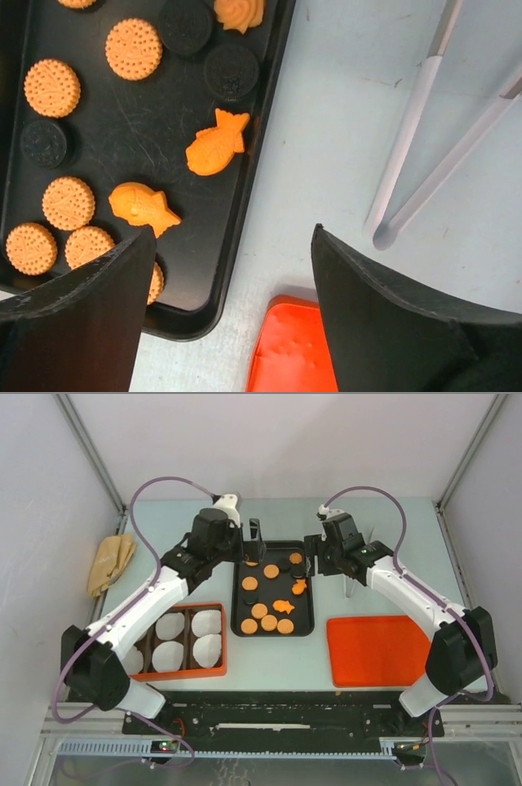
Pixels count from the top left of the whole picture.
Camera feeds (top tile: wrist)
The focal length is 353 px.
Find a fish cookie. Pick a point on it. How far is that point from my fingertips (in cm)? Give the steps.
Where the fingertips would meet: at (232, 236), depth ≈ 14.9 cm
Fish cookie: at (218, 145), depth ≈ 28.2 cm
Forward = object depth − fingertip depth = 28.2 − 14.9 = 13.3 cm
Right of the fingertips ≈ -1.3 cm
Down from the fingertips ≈ -5.8 cm
Total distance = √(forward² + right² + down²) = √(13.3² + (-1.3)² + (-5.8)²) = 14.6 cm
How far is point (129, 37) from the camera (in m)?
0.285
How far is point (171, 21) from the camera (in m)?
0.278
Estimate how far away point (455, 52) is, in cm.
26.4
